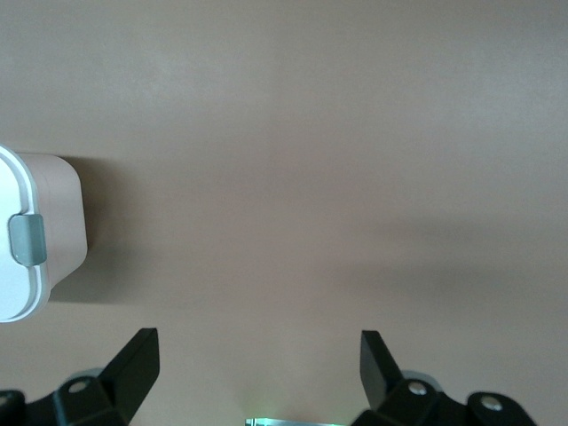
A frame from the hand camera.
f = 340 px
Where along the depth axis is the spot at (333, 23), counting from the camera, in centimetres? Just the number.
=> 49.5
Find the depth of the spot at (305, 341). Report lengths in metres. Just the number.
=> 0.617
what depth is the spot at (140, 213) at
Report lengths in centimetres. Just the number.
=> 57.3
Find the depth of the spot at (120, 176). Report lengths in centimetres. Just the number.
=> 55.9
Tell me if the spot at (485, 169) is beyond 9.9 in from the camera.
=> Yep.
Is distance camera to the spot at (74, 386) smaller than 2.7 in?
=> Nope.
